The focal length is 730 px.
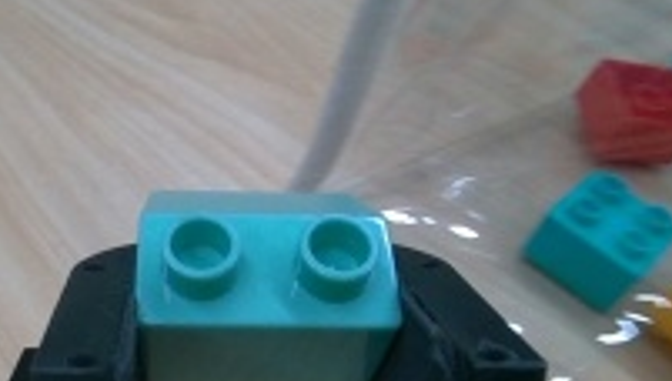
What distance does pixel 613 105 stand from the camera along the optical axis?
10.93 inches

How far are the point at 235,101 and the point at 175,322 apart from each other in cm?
20.3

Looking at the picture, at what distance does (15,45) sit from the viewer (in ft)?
0.929

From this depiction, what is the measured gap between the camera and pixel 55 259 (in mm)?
211

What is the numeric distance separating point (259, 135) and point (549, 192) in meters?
0.105

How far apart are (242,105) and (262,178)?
0.041 metres

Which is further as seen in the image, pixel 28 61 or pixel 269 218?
pixel 28 61

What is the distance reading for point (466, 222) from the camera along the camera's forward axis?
0.842ft

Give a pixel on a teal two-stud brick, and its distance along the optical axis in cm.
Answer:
(265, 302), 9.0 cm

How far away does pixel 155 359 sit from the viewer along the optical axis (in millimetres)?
90

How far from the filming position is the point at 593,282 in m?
0.234

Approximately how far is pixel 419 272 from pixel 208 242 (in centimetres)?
2.8

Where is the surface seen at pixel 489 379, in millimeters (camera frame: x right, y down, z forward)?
(15, 19, 75)

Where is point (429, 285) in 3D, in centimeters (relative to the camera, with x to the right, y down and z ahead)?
(1.1, 1.2, 9.5)

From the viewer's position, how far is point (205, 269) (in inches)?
3.62

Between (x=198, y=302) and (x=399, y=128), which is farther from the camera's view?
(x=399, y=128)

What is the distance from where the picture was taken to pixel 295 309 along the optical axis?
0.090 m

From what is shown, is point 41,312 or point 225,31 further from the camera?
point 225,31
